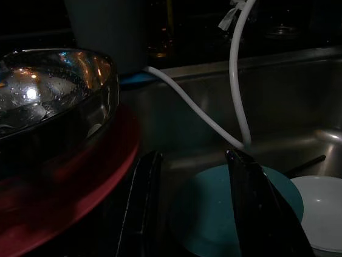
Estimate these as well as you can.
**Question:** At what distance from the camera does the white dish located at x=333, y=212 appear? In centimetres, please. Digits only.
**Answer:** 38.6

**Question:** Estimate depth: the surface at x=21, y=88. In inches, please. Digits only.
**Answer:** 8.5

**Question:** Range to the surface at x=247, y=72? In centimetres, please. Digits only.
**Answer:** 43.9

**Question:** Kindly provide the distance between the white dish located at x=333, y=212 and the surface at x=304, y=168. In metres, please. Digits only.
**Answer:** 0.112

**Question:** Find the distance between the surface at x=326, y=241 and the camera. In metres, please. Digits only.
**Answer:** 0.361

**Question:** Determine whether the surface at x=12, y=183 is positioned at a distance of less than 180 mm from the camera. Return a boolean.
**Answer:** True

